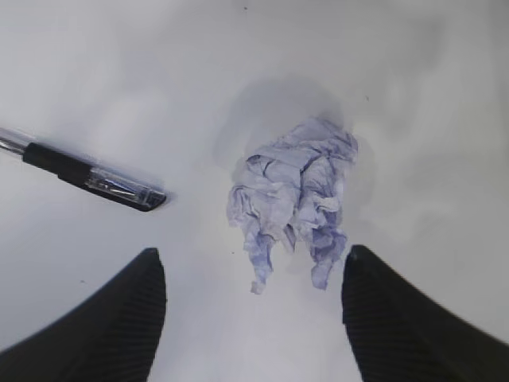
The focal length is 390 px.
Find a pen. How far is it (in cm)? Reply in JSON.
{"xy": [92, 178], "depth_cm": 19.2}
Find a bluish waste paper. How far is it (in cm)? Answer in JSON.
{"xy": [285, 199], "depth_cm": 17.3}
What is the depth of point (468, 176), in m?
0.226
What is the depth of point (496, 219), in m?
0.235
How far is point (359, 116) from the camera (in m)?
0.211
